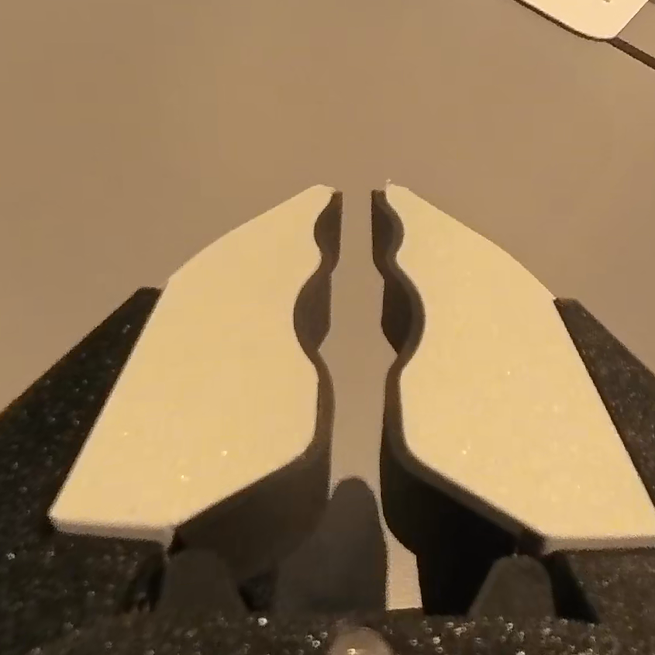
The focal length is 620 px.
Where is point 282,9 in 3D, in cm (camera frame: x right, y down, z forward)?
(-2.5, -17.9, 32.6)

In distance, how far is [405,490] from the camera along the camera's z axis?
0.07 meters

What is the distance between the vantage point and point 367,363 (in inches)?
8.34

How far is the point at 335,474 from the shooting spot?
188mm

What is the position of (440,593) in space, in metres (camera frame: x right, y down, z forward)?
(0.031, 0.068, 0.177)

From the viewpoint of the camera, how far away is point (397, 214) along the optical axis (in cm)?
11.0

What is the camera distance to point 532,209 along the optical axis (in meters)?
0.28

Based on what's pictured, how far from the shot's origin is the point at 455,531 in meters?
0.07

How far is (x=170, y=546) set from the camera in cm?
6.7

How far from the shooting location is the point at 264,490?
0.07 m

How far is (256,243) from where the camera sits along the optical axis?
103 mm
